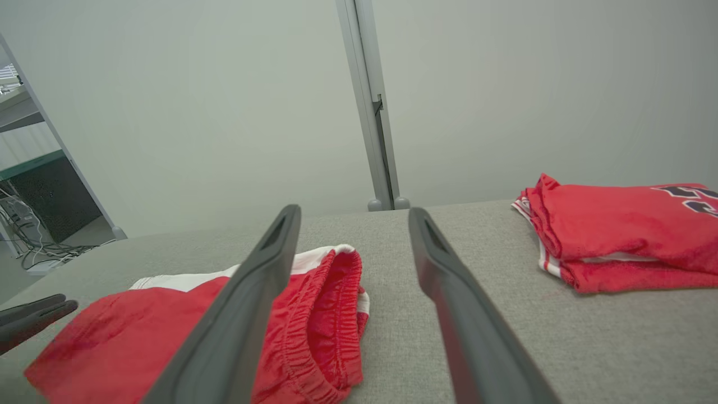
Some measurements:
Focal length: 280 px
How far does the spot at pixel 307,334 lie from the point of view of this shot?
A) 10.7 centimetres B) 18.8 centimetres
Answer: B) 18.8 centimetres
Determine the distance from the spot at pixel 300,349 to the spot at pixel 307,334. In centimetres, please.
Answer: 2.3 centimetres.
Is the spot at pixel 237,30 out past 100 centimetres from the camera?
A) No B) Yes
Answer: A) No
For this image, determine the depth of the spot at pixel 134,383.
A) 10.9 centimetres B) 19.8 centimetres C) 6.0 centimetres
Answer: B) 19.8 centimetres
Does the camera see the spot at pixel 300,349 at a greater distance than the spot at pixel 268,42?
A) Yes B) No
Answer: B) No
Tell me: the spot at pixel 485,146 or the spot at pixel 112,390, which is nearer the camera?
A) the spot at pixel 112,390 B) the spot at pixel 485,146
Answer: A) the spot at pixel 112,390
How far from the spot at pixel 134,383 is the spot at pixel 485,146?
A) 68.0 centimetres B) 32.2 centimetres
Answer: A) 68.0 centimetres
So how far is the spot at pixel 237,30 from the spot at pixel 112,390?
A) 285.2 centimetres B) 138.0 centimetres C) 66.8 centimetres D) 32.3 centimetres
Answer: C) 66.8 centimetres
